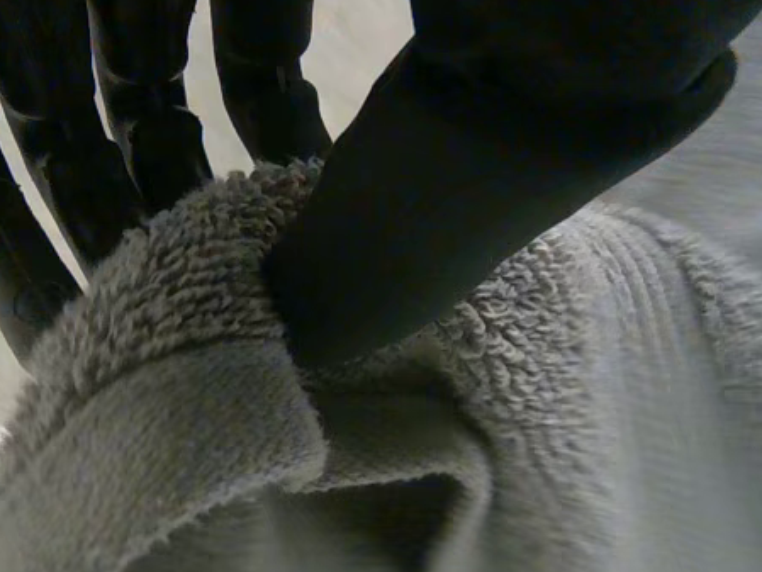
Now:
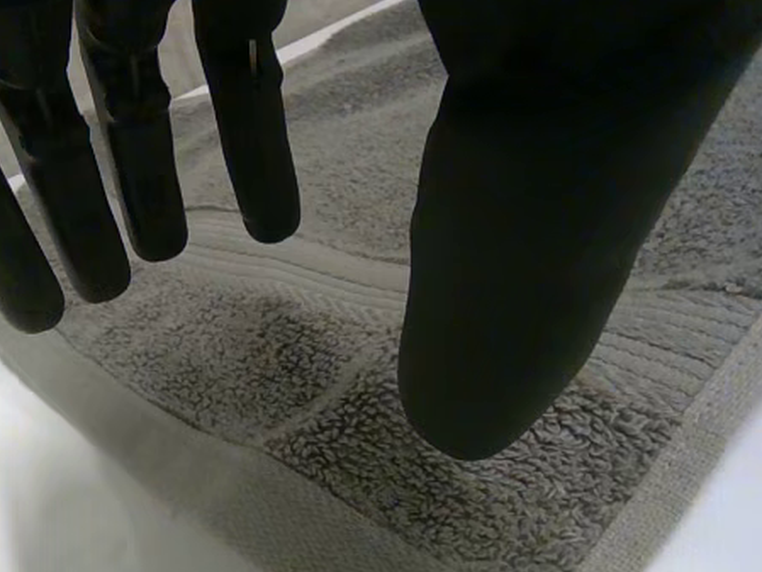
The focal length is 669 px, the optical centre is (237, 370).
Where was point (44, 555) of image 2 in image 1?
out of view
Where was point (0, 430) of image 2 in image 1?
out of view
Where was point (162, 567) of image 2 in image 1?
out of view
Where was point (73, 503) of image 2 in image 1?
out of view
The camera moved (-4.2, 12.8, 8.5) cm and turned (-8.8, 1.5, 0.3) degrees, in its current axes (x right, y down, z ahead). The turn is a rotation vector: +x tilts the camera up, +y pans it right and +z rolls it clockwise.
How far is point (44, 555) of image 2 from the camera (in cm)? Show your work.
Match in image 1: out of view, so can't triangulate
Depth ≈ 16.6 cm
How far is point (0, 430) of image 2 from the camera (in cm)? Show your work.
Match in image 1: out of view, so can't triangulate
Depth ≈ 22.3 cm
